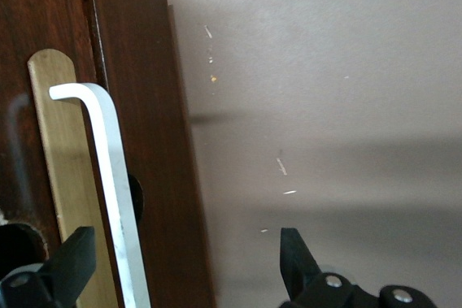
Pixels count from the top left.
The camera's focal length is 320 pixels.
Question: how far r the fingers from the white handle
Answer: 8.7 cm

